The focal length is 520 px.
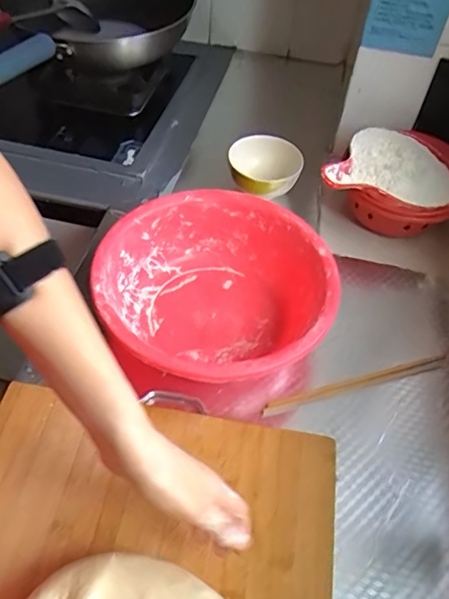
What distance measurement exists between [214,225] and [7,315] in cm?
39.4

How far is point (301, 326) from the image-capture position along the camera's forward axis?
0.622 meters

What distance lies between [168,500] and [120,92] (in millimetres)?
793

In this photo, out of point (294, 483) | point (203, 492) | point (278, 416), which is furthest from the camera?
point (278, 416)

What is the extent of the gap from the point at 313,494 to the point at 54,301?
320 millimetres

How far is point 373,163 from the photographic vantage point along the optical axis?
2.411ft

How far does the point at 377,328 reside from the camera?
26.85 inches

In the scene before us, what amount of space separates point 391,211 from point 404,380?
228mm

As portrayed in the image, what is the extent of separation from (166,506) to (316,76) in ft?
3.432

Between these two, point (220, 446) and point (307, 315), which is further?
point (307, 315)

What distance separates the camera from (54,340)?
1.077 ft

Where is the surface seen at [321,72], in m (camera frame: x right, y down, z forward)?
(0.212, -0.499, 1.145)

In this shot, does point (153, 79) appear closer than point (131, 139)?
No

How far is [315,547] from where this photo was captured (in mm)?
478

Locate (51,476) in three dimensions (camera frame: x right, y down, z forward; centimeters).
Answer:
(-16.5, 17.0, 50.3)

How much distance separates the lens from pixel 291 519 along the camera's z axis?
485mm

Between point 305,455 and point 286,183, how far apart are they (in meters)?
0.412

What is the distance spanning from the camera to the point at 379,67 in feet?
2.667

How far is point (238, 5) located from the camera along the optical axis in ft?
3.677

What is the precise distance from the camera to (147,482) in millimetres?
333

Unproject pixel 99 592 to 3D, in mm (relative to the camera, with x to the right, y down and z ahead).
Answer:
(-90, 211, 379)

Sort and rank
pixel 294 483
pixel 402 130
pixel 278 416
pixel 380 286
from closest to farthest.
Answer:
1. pixel 294 483
2. pixel 278 416
3. pixel 380 286
4. pixel 402 130

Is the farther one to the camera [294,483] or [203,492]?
[294,483]
